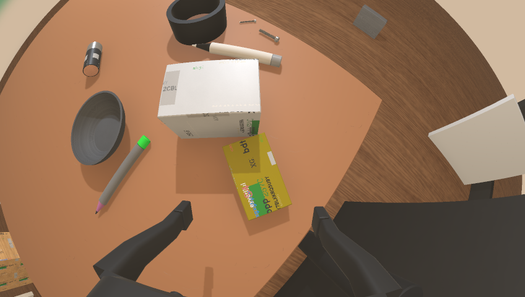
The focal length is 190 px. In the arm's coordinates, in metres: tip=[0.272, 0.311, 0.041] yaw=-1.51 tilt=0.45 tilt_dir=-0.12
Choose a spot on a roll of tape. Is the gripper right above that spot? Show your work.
Roll of tape: at (199, 26)
Spot straight below the gripper: (250, 208)
Error right in the image ≈ -0.085 m
Error up in the image ≈ 0.231 m
Image right, in the arm's axes = (cos(yaw), sin(yaw)) = (cos(-1.51), sin(-1.51)) = (0.061, -0.998)
Image up, in the arm's axes = (-sin(yaw), cos(yaw)) = (0.998, 0.061)
Move = error right · image right + error up · image up = -0.085 · (0.061, -0.998) + 0.231 · (0.998, 0.061) = (0.225, 0.099) m
Goal = tip + move = (0.272, 0.311) + (0.225, 0.099) = (0.497, 0.410) m
Distance to move = √(0.225² + 0.099²) = 0.246 m
Lined up (within 0.02 m)? 0.246 ≥ 0.02, so no
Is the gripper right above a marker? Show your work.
Marker: at (122, 171)
Spot straight below the gripper: (250, 208)
Error right in the image ≈ -0.164 m
Error up in the image ≈ 0.028 m
Image right, in the arm's axes = (cos(yaw), sin(yaw)) = (cos(-1.51), sin(-1.51)) = (0.061, -0.998)
Image up, in the arm's axes = (-sin(yaw), cos(yaw)) = (0.998, 0.061)
Move = error right · image right + error up · image up = -0.164 · (0.061, -0.998) + 0.028 · (0.998, 0.061) = (0.018, 0.165) m
Goal = tip + move = (0.272, 0.311) + (0.018, 0.165) = (0.290, 0.476) m
Distance to move = √(0.018² + 0.165²) = 0.166 m
Lined up (within 0.02 m)? 0.166 ≥ 0.02, so no
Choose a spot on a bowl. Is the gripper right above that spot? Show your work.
Bowl: at (98, 128)
Spot straight below the gripper: (250, 208)
Error right in the image ≈ -0.235 m
Error up in the image ≈ 0.086 m
Image right, in the arm's axes = (cos(yaw), sin(yaw)) = (cos(-1.51), sin(-1.51)) = (0.061, -0.998)
Image up, in the arm's axes = (-sin(yaw), cos(yaw)) = (0.998, 0.061)
Move = error right · image right + error up · image up = -0.235 · (0.061, -0.998) + 0.086 · (0.998, 0.061) = (0.071, 0.240) m
Goal = tip + move = (0.272, 0.311) + (0.071, 0.240) = (0.343, 0.551) m
Distance to move = √(0.071² + 0.240²) = 0.250 m
Lined up (within 0.02 m)? 0.250 ≥ 0.02, so no
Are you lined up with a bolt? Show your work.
Bolt: at (270, 35)
Spot straight below the gripper: (250, 208)
Error right in the image ≈ 0.017 m
Error up in the image ≈ 0.247 m
Image right, in the arm's axes = (cos(yaw), sin(yaw)) = (cos(-1.51), sin(-1.51)) = (0.061, -0.998)
Image up, in the arm's axes = (-sin(yaw), cos(yaw)) = (0.998, 0.061)
Move = error right · image right + error up · image up = 0.017 · (0.061, -0.998) + 0.247 · (0.998, 0.061) = (0.248, -0.002) m
Goal = tip + move = (0.272, 0.311) + (0.248, -0.002) = (0.520, 0.309) m
Distance to move = √(0.248² + (-0.002)²) = 0.248 m
Lined up (within 0.02 m)? 0.248 ≥ 0.02, so no
